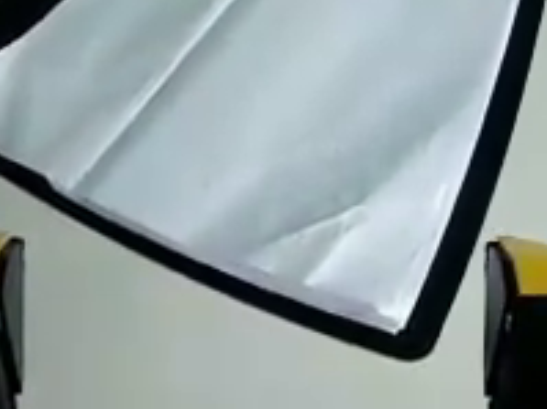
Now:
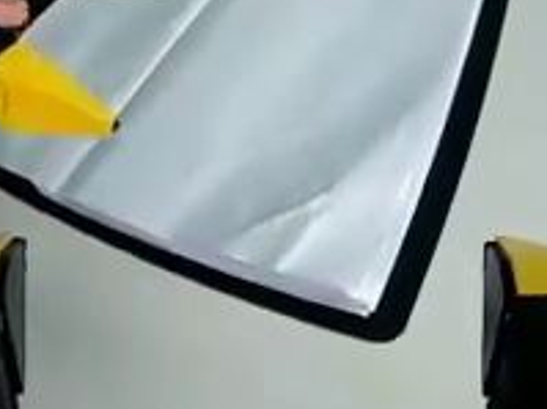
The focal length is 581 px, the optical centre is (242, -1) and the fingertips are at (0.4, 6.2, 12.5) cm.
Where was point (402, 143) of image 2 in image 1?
[436, 154]
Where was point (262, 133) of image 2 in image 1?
[290, 137]
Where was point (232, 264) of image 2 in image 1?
[255, 275]
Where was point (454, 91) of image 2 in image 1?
[489, 100]
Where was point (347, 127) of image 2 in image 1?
[379, 135]
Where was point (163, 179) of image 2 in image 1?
[184, 183]
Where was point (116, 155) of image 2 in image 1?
[136, 154]
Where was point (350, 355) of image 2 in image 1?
[376, 371]
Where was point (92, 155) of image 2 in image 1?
[110, 153]
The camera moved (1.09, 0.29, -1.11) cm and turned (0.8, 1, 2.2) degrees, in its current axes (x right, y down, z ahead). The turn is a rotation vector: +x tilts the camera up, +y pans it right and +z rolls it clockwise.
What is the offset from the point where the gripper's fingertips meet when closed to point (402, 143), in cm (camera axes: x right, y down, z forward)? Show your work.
Match in image 1: (436, 154)
Lens distortion: too large to triangulate
Depth by eye ≈ 25.9 cm
Right of the camera ≈ 7.5 cm
Down from the camera ≈ 6.8 cm
Offset = (right, down, depth) - fingertips = (7.5, 6.8, 25.9) - (0.4, 6.2, 12.5) = (7.1, 0.6, 13.4) cm
If I closed now, would that point be between the fingertips? no
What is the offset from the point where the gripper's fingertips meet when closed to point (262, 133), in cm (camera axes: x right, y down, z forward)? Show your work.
Match in image 1: (290, 137)
Lens distortion: small
With the camera's turn undone = (290, 137) rotated by (-0.8, -1, -2.2) degrees = (285, 144)
Disparity in x = 285 - 262 = 23 px
Pixels from centre = 285 - 242 = 43 px
Depth = (focal length * move right - pixels from centre * move ahead) / disparity = (581 * 1.09 - 43 * (-1.11)) / 23 = (633.29 - (-47.73)) / 23 = 681.02 / 23 = 29.6 cm
Right of the camera ≈ 1.0 cm
Down from the camera ≈ 7.0 cm
Offset = (right, down, depth) - fingertips = (1.0, 7.0, 29.6) - (0.4, 6.2, 12.5) = (0.6, 0.8, 17.1) cm
If I closed now, would that point be between the fingertips? no
